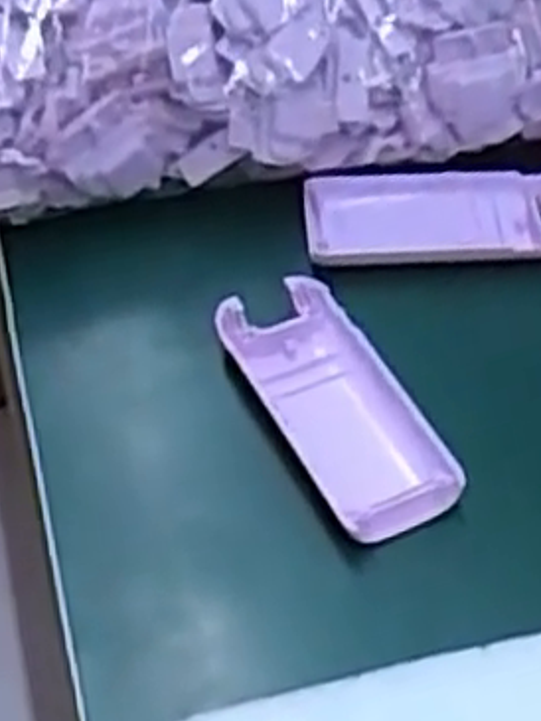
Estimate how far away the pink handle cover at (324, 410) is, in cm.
44.2
